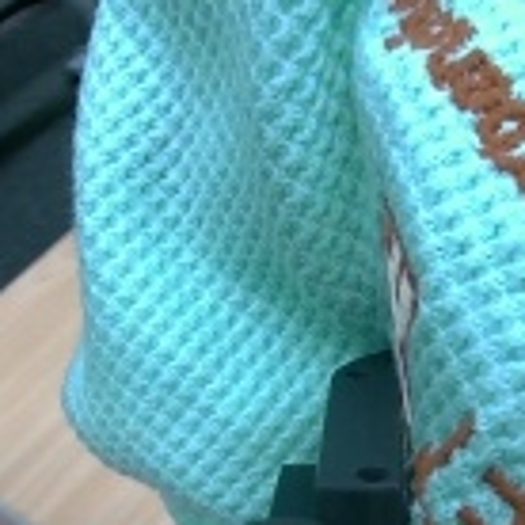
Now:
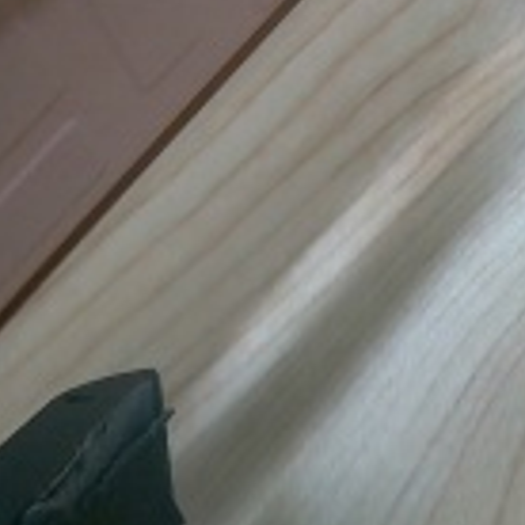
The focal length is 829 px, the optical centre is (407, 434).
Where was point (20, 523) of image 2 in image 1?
on the gripper
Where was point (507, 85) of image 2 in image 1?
out of view
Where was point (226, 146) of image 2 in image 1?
out of view
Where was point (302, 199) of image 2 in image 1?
out of view
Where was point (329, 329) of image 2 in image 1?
out of view
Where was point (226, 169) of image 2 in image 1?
out of view
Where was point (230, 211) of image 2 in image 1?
out of view
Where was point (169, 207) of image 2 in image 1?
out of view
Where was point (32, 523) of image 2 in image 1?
on the gripper
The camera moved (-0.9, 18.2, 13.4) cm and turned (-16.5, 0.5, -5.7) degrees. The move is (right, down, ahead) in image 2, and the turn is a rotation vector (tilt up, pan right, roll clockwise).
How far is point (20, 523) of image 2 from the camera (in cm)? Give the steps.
Same point in image 1: it moves with the camera, so can't triangulate
Estimated depth ≈ 6.7 cm
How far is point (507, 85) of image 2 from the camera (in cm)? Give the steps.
Same point in image 1: out of view, so can't triangulate
Estimated depth ≈ 12.9 cm
